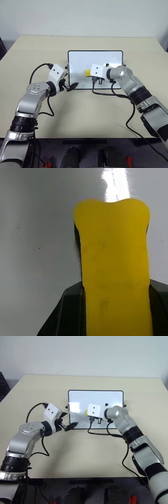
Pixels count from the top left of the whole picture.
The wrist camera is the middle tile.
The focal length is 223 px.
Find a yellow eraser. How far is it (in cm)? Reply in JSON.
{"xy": [113, 264], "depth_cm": 9.0}
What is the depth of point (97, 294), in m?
0.09
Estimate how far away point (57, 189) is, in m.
0.12
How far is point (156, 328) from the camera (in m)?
0.08
